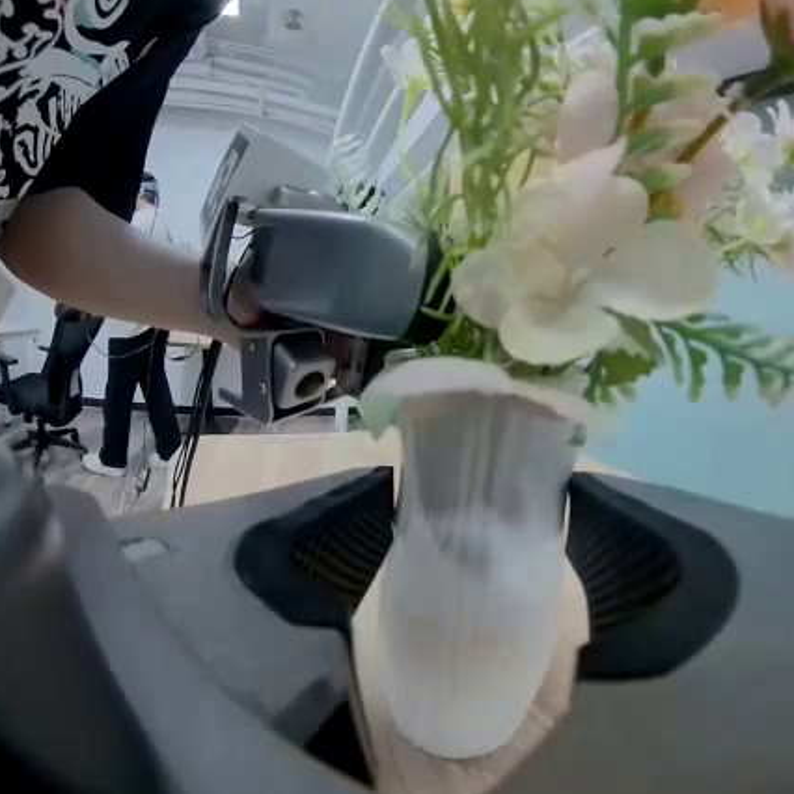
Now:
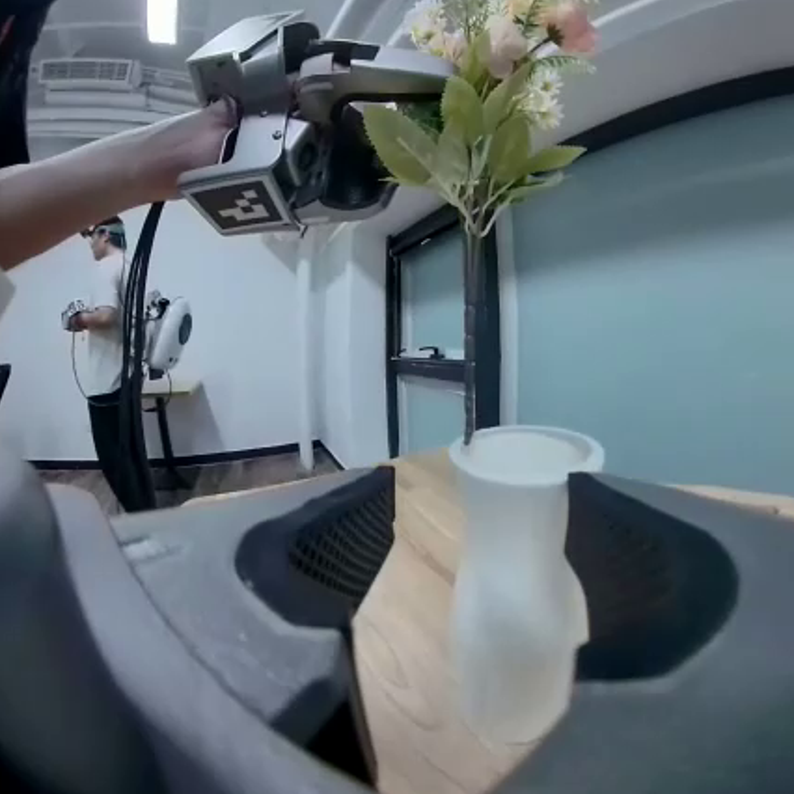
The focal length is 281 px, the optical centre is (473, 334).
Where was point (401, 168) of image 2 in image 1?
moved
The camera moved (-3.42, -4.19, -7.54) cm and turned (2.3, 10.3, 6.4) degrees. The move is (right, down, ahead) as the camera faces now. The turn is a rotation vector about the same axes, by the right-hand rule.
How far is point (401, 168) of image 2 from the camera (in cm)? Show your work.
In image 1: it moved, so can't triangulate
Depth: about 13.0 cm
